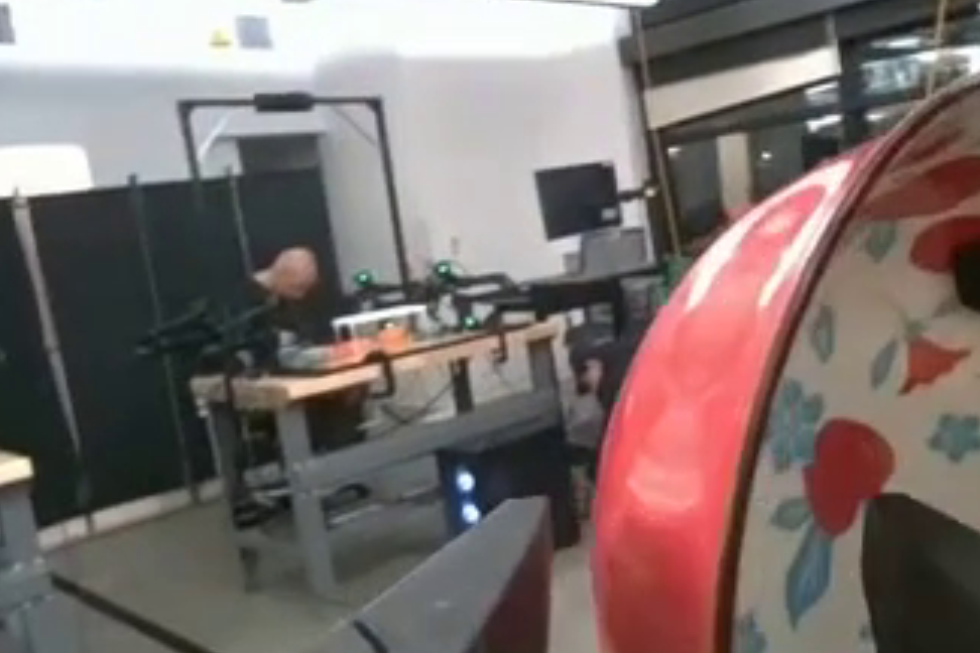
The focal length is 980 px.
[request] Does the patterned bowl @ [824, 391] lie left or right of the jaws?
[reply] right
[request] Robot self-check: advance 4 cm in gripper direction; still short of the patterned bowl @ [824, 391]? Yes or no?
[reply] yes
